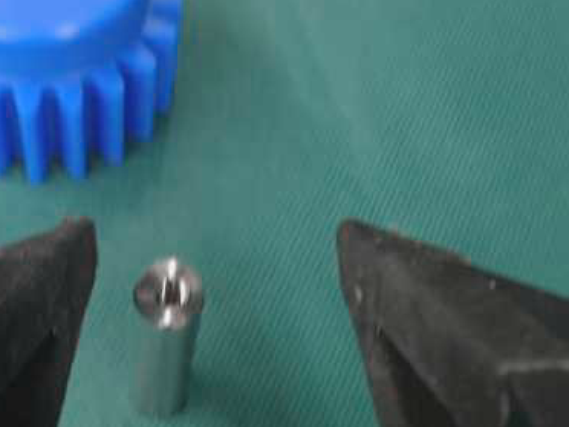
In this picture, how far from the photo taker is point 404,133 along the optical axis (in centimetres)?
24.6

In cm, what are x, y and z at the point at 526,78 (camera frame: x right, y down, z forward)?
(6.2, -3.5, 26.0)

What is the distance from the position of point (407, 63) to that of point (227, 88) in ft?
0.157

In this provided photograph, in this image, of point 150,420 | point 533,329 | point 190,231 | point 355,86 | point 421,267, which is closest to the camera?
point 533,329

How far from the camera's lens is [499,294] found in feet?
0.364

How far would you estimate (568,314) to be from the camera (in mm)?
104

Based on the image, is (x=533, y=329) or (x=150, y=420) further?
(x=150, y=420)

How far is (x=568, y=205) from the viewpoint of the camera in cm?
24.2

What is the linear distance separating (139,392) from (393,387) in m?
0.079

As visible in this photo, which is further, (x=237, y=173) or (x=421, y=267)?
(x=237, y=173)

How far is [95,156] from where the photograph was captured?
0.229 meters

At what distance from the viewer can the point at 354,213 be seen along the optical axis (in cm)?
23.2

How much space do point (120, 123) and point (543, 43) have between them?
0.119m

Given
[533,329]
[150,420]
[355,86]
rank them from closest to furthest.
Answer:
1. [533,329]
2. [150,420]
3. [355,86]

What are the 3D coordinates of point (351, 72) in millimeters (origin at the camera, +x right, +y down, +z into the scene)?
(17, -36, 253)

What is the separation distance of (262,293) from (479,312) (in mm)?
116

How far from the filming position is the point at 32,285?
11.8 cm

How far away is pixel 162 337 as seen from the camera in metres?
0.169

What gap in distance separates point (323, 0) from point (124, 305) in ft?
0.338

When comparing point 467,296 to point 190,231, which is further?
point 190,231

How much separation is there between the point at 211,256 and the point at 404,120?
6.2 centimetres

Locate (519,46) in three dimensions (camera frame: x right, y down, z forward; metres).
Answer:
(0.062, -0.044, 0.266)

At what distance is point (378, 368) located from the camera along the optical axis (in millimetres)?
135
